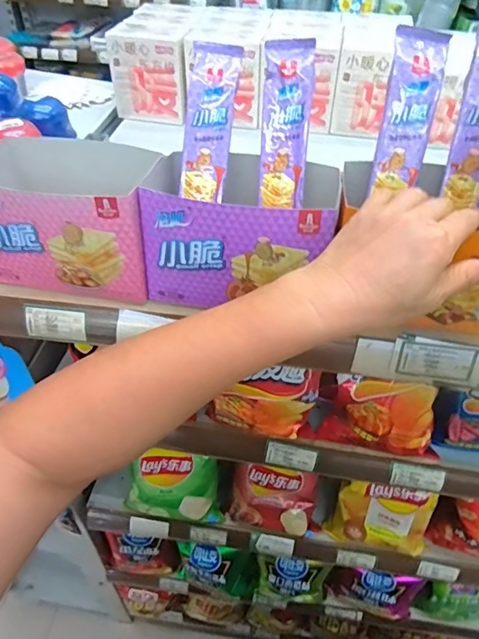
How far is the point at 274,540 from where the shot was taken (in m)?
0.773

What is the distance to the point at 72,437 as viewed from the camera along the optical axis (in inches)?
10.93

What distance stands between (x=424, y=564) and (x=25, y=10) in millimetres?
2482

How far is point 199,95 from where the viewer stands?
417mm

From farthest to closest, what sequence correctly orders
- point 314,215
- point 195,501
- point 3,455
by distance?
point 195,501 > point 314,215 > point 3,455

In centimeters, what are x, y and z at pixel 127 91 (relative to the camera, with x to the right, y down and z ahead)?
(-17.4, -35.4, 74.4)

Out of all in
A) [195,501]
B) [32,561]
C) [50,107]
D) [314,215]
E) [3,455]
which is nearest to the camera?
[3,455]

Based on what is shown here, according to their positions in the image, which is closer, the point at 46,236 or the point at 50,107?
the point at 46,236

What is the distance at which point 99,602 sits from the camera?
4.252 ft

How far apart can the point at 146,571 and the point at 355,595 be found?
0.402 m

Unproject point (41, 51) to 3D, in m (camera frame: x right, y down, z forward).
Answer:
(-0.798, -1.081, 1.928)

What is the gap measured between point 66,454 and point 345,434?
1.190 ft

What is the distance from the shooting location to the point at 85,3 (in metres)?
1.767

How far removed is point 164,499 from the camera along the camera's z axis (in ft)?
2.404

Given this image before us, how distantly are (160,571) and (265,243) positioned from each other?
2.656ft

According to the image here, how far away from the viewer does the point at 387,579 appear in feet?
2.737

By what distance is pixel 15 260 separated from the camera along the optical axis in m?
0.445

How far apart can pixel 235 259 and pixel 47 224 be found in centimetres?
16.0

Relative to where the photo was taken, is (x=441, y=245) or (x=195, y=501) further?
(x=195, y=501)

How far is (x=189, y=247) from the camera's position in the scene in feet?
1.312

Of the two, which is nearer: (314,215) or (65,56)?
(314,215)

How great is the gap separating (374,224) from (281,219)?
8.5 cm

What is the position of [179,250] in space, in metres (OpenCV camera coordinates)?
(-0.050, -0.058, 0.405)
